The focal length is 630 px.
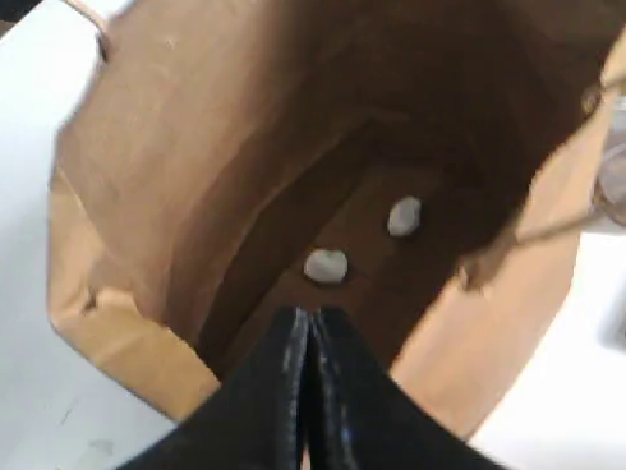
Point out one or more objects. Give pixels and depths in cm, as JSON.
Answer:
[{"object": "bag", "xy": [161, 171], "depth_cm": 29.5}]

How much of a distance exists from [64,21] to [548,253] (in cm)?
61.8

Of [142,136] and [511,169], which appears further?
[511,169]

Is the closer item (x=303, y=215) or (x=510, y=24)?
(x=510, y=24)

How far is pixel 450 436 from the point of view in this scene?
7.5cm

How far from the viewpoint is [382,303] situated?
1.401ft

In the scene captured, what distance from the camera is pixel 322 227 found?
1.508 feet

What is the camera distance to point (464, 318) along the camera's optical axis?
18.9 cm

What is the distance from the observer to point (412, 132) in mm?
429

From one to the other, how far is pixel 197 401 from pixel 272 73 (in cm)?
20.9

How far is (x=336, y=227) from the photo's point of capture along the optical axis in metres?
0.46

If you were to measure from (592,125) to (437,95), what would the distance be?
0.21 meters

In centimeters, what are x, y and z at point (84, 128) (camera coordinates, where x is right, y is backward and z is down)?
(-8.3, -22.8, -3.9)

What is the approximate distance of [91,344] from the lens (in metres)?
0.20

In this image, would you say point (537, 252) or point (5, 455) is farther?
point (5, 455)

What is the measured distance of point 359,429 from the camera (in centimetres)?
7.5

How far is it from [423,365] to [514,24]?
17.4 centimetres

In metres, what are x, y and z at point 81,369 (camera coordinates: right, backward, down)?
(-0.172, -0.471, 0.100)
